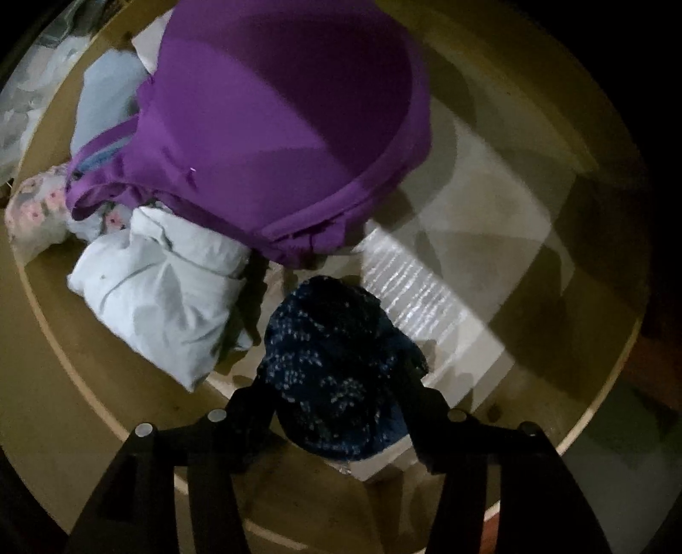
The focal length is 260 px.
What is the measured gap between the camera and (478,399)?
0.139 meters

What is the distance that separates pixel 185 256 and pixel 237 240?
0.023 m

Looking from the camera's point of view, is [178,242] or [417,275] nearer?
[178,242]

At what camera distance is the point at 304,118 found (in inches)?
2.66

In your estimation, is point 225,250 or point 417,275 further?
point 417,275

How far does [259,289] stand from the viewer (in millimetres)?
133

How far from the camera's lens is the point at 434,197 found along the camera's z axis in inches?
4.84

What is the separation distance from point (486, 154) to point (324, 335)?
0.439 ft

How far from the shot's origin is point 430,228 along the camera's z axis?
4.94 inches

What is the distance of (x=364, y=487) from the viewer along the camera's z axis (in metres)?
0.143

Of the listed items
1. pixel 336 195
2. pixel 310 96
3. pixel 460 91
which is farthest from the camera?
pixel 460 91

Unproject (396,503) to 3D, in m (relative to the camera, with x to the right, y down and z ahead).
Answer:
(0.040, 0.137, 0.128)

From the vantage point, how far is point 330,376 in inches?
3.58

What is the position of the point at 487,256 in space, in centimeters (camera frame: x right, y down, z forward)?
(8.4, -2.1, 12.6)

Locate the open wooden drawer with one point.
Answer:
(107, 384)

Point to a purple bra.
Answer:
(277,128)

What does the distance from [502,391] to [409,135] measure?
149mm

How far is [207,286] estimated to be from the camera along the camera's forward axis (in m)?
0.097

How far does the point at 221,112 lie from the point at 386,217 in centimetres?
9.0

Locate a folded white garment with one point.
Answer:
[162,294]
